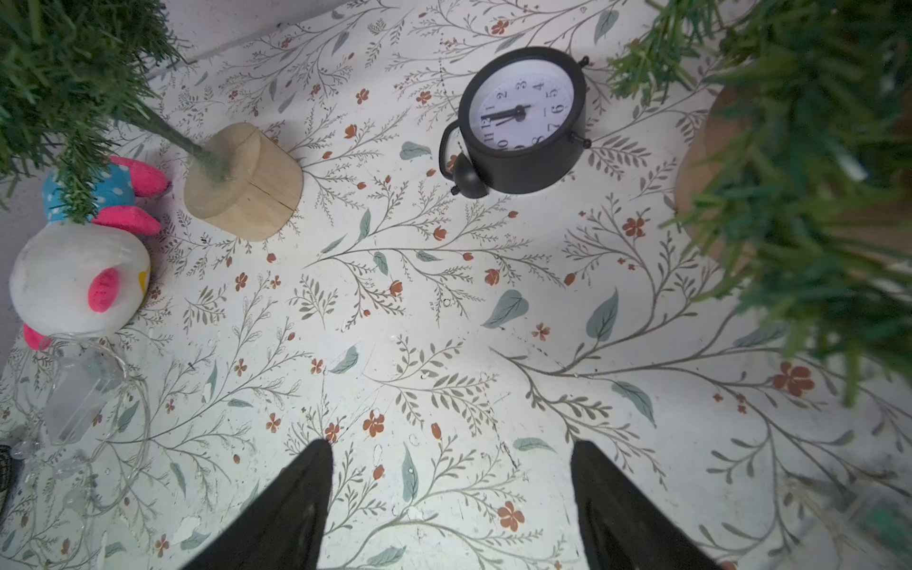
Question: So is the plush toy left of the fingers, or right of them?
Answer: left

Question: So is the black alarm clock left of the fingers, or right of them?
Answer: right

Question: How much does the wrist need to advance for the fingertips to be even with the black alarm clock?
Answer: 18.6 cm

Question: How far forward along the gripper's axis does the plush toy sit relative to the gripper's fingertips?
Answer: 21.1 cm

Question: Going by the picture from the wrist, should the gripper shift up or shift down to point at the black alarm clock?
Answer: up

